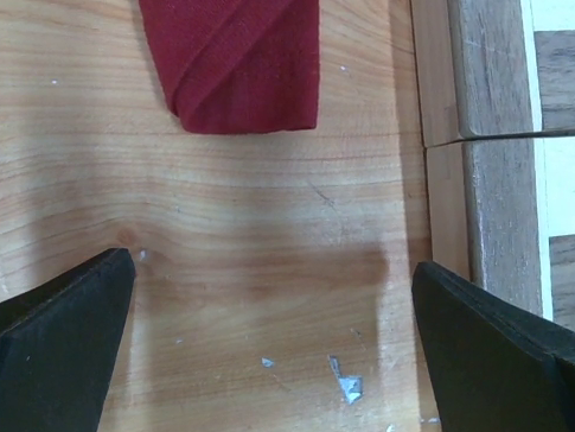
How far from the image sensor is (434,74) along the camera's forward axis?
0.512 feet

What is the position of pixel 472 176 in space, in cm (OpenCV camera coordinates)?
(5.2, -1.1, 14.5)

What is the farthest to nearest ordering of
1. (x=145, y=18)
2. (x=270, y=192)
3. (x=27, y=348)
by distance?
1. (x=270, y=192)
2. (x=145, y=18)
3. (x=27, y=348)

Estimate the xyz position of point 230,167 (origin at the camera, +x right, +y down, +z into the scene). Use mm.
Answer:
(-18, -15, 158)

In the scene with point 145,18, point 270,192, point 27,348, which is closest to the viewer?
point 27,348

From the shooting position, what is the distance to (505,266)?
0.482 feet

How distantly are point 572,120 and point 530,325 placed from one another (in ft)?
0.27

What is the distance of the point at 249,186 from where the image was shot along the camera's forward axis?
0.522ft

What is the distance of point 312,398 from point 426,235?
65 millimetres

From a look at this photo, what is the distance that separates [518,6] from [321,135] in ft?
0.22

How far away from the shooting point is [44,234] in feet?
0.48

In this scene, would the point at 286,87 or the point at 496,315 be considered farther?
the point at 286,87

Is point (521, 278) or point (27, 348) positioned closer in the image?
point (27, 348)

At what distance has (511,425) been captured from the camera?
0.09 metres

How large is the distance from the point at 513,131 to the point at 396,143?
36mm

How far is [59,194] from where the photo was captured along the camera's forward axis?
148 millimetres

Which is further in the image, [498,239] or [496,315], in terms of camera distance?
[498,239]

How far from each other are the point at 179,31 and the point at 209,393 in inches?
4.20

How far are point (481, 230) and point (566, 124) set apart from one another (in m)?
0.04

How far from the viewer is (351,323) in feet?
0.55

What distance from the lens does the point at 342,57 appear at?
0.538 feet

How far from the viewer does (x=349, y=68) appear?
165 mm

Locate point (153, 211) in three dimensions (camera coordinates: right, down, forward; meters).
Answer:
(-0.041, -0.001, 0.153)
